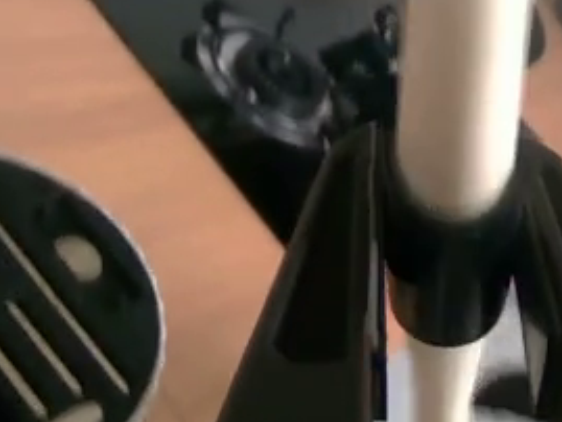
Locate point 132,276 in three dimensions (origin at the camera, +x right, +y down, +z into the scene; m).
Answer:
(-0.061, 0.027, 0.303)

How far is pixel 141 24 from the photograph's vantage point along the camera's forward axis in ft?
2.331

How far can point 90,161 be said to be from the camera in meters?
0.568

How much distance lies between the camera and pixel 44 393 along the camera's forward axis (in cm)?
25.7

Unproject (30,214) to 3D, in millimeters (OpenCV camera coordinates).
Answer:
(-101, 1, 299)

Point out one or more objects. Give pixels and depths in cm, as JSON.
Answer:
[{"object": "black gas stove", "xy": [260, 67], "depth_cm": 74.4}]

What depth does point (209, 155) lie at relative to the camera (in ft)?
2.127

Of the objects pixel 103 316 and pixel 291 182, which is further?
pixel 291 182

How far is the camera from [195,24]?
0.766 meters

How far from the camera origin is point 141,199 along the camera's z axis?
1.871ft

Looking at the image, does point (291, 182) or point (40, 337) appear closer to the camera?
point (40, 337)

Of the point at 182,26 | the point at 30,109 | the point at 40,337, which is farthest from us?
the point at 182,26

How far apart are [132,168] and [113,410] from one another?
0.346 metres

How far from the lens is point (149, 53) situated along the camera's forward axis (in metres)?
0.688

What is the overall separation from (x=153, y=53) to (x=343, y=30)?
0.362 meters

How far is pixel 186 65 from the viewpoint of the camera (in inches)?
27.95

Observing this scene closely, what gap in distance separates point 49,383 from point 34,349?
0.014 m

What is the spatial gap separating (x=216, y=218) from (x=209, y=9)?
11.50 inches
